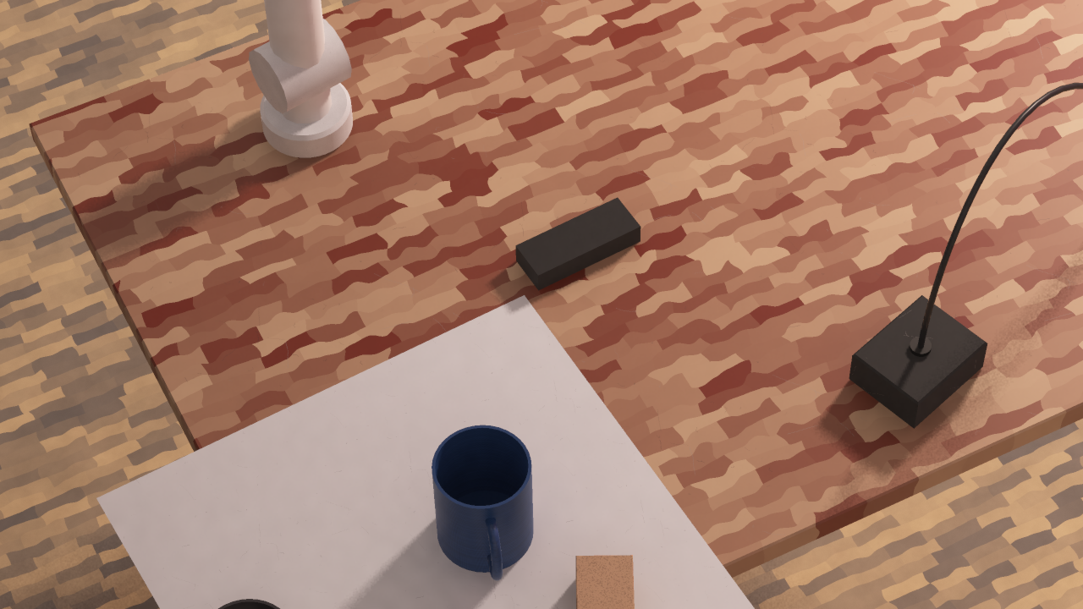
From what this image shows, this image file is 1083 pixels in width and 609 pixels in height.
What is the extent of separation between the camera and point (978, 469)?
3.390 m

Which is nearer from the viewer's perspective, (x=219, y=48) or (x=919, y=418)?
(x=919, y=418)

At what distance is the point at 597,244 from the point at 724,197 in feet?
0.510

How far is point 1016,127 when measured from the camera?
239.2 cm

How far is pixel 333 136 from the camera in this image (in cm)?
271.8

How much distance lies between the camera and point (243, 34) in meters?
3.866

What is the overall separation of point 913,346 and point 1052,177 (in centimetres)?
30.5

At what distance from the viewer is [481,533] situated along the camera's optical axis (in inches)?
93.43

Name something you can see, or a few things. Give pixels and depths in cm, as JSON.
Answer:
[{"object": "mug", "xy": [483, 480], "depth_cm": 246.3}]

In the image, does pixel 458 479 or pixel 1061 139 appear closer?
pixel 458 479

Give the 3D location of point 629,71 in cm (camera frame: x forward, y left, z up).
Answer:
(279.9, -9.4, 24.9)

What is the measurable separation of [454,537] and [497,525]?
5.0 centimetres

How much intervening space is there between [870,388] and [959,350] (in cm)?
9.3

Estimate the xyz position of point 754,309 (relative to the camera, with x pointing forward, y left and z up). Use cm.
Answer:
(260.7, -21.2, -0.5)

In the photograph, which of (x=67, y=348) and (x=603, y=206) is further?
(x=67, y=348)

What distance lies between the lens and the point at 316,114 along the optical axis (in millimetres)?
2709

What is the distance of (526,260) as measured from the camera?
8.584ft

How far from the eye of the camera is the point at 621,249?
265.1 cm
